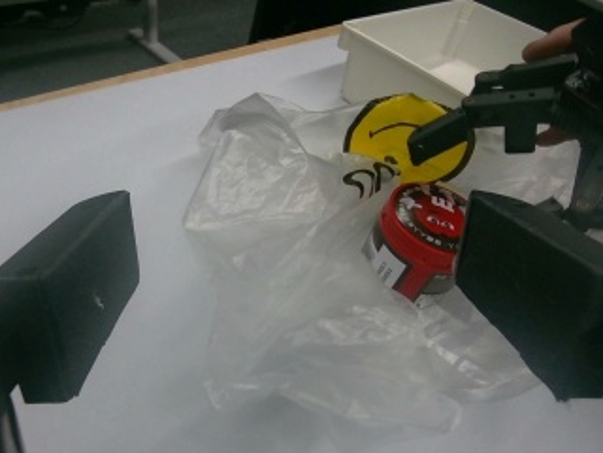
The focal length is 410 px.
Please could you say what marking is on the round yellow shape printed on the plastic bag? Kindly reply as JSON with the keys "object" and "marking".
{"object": "round yellow shape", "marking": "black smiley face"}
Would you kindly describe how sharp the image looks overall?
Somewhat soft and grainy.
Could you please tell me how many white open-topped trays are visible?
There is one white open-topped tray.
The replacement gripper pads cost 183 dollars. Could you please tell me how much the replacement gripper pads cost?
183 dollars
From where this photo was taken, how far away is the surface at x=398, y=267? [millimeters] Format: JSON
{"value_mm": 253}
